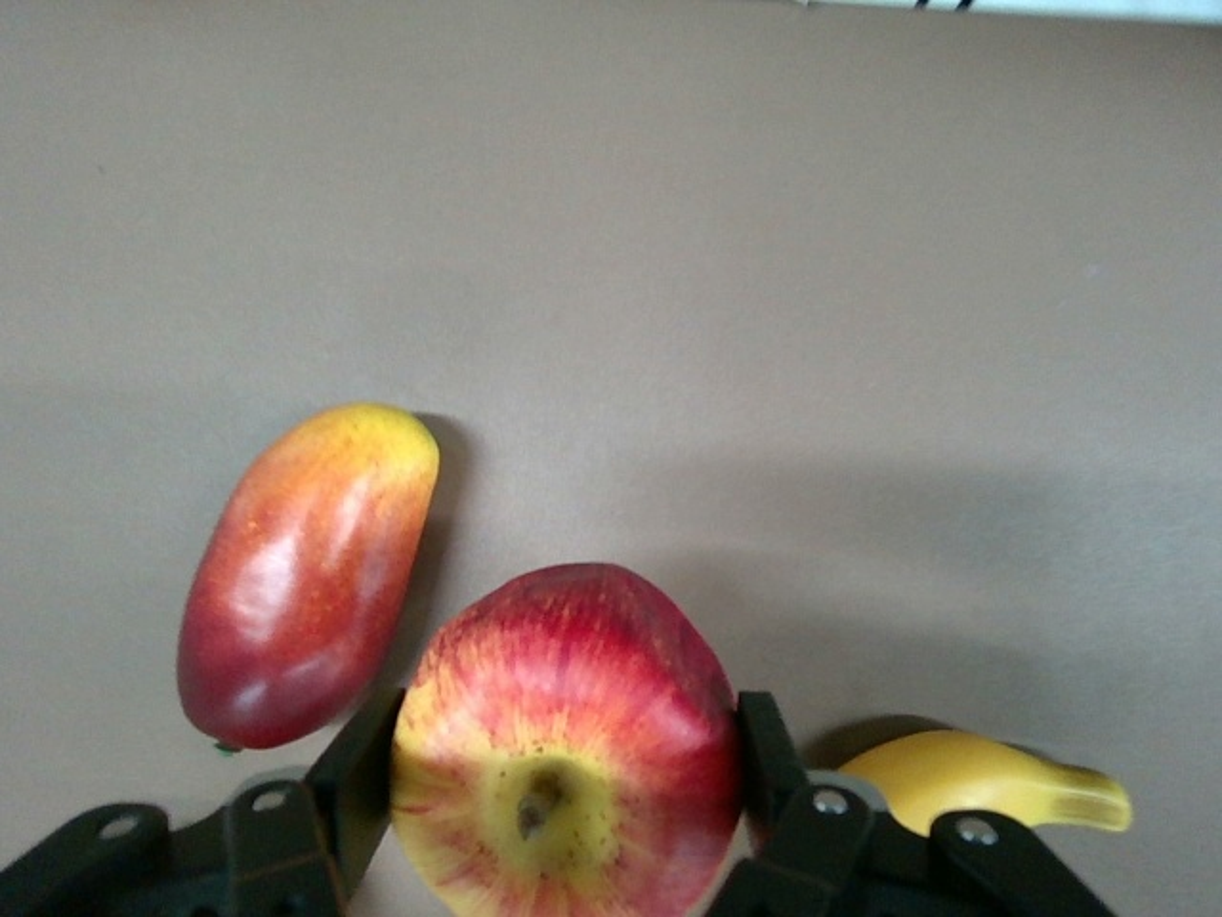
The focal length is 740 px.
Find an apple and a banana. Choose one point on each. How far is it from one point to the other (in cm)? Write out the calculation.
Apple: at (566, 772), depth ~ 12.7 cm
Banana: at (936, 772), depth ~ 22.4 cm
Difference across the image ~ 11.4 cm
Depth difference = 22.4 - 12.7 = 9.7 cm
Distance = sqrt(difference across the image**2 + depth difference**2) = sqrt(11.4**2 + 9.7**2) = 15.0 cm
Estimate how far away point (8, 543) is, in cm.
28.8
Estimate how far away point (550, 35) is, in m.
0.277
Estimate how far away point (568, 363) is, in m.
0.270
